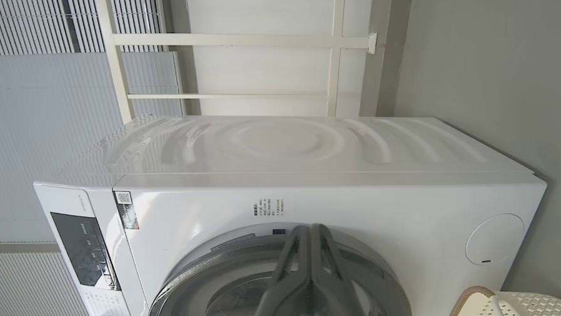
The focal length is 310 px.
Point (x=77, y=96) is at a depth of 1223mm.
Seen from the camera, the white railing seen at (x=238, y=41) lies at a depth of 1104mm.
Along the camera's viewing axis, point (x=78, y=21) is 1138mm out.
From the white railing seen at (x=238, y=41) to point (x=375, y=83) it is 507mm.
